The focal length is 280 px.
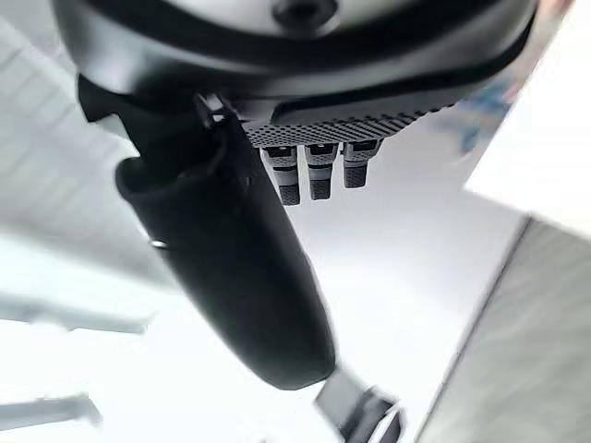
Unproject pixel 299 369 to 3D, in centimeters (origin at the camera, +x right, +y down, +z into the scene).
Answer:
(0.1, 4.0, 8.0)

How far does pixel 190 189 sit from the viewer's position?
0.181 feet

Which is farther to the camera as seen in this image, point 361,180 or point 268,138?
point 361,180

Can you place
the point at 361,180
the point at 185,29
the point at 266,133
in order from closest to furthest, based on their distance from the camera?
1. the point at 185,29
2. the point at 266,133
3. the point at 361,180

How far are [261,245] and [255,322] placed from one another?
21mm

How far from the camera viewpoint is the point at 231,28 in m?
0.048

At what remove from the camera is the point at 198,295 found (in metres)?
0.070

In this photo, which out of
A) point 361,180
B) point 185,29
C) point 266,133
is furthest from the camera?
point 361,180

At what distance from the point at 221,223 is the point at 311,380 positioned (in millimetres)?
58

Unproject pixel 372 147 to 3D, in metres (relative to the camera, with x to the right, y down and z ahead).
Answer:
(0.042, -0.045, 0.151)

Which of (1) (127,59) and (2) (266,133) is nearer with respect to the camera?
(1) (127,59)

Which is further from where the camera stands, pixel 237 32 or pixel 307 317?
pixel 307 317

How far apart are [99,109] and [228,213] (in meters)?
0.034

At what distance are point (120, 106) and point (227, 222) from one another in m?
0.029

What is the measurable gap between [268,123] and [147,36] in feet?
0.086

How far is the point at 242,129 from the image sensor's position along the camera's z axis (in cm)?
5.9

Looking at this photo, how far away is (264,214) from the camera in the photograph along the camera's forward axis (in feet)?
0.198

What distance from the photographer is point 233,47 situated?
4.8 cm

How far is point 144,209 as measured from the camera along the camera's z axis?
0.058m

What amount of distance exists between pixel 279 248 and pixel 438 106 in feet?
0.152

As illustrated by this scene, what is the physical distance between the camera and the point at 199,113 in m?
0.053

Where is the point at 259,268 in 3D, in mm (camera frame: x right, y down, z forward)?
(-8, 8, 62)

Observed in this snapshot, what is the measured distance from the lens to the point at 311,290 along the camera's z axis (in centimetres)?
7.6
